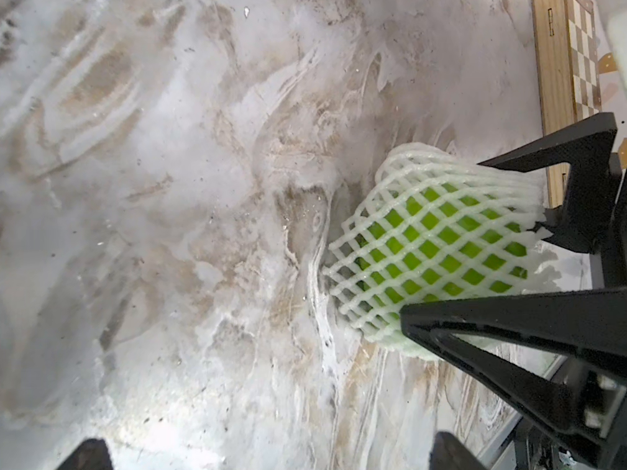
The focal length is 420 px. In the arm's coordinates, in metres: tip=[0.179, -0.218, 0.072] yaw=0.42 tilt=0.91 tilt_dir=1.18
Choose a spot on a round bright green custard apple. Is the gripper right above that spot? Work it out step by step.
Round bright green custard apple: pixel (432, 246)
Spot straight below the gripper: (152, 399)
Offset right in the image ≈ 0.100 m
Offset up in the image ≈ 0.048 m
Image right, in the arm's axes = (cos(yaw), sin(yaw)) = (cos(0.42), sin(0.42)) = (0.913, 0.408)
Image up, in the arm's axes = (-sin(yaw), cos(yaw)) = (-0.408, 0.913)
Move = offset right × image right + offset up × image up = 0.100 × (0.913, 0.408) + 0.048 × (-0.408, 0.913) = (0.072, 0.085) m
Target = tip + move = (0.179, -0.218) + (0.072, 0.085) = (0.251, -0.133) m
Length of the move = √(0.072² + 0.085²) = 0.111 m
Lined up (within 0.02 m)? 0.111 ≥ 0.02, so no
